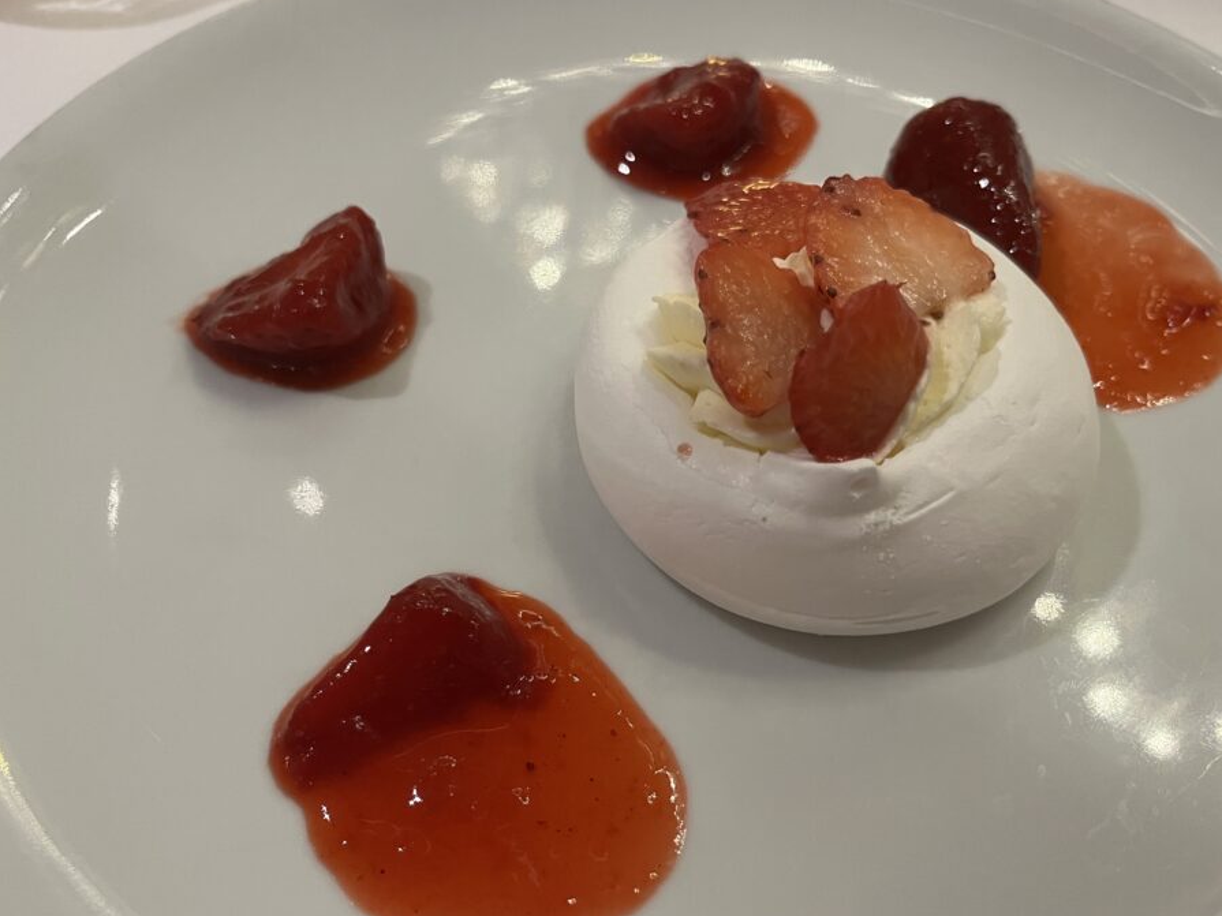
**Question:** How much length does the small strawberry piece at pixel (403, 679) have? Use centimeters.
**Answer:** Approx. 3.8 centimetres

**Question:** Exceeds 9.3 centimetres in width: the white meringue base?
**Answer:** No

**Question:** Quick check: how far is the white meringue base at pixel (856, 507) from the small strawberry piece at pixel (403, 679)? Use centimeters.
**Answer:** Approx. 6.9 centimetres

